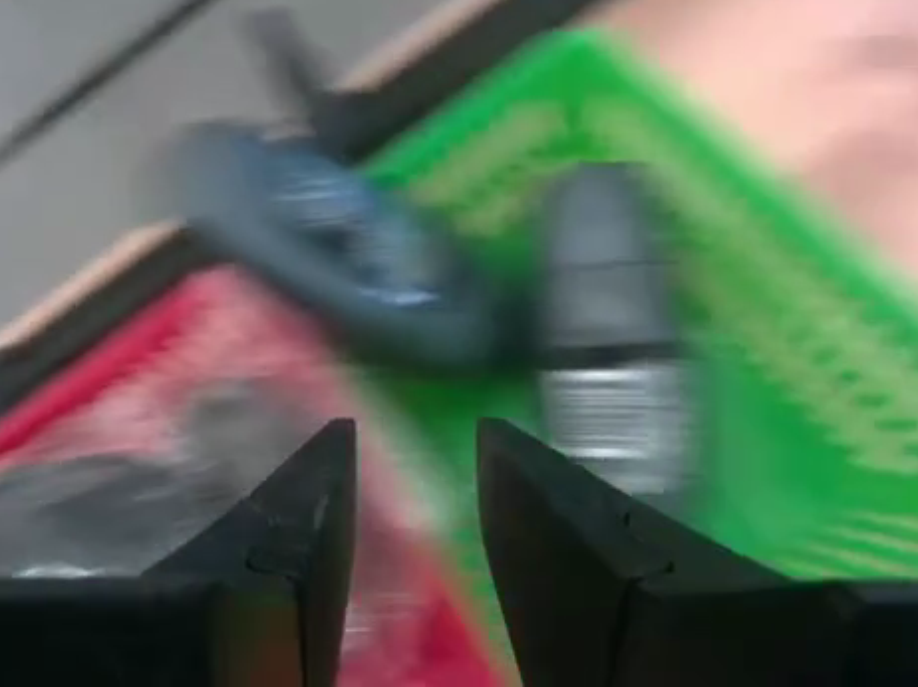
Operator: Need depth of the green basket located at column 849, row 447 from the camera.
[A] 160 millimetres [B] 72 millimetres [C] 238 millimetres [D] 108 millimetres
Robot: [A] 160 millimetres
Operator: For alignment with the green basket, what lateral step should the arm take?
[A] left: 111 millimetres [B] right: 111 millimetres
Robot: [B] right: 111 millimetres
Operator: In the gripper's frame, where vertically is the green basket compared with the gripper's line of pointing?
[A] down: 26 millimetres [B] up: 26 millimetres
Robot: [A] down: 26 millimetres
